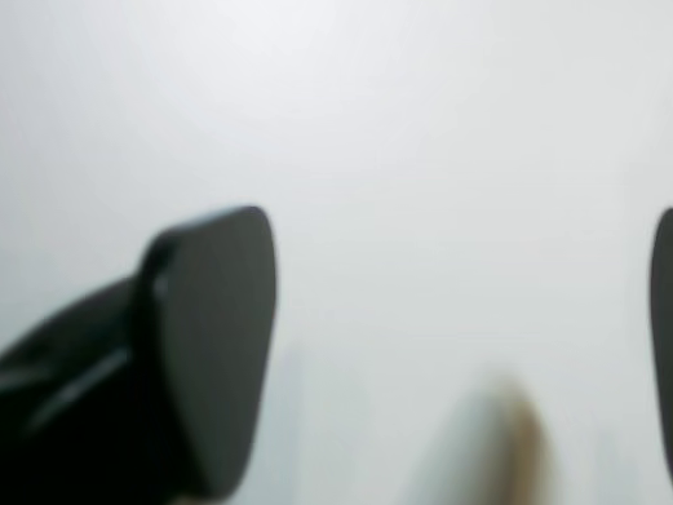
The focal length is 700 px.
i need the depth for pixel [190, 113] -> Roughly 14.6 centimeters
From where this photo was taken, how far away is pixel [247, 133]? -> Roughly 14.8 centimeters
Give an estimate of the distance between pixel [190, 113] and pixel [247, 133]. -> Roughly 1.1 centimeters
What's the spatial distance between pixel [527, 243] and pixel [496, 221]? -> Roughly 0.9 centimeters
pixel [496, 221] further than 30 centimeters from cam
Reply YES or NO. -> NO
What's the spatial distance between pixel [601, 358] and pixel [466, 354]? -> Roughly 3.4 centimeters
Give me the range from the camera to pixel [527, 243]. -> Roughly 15.7 centimeters
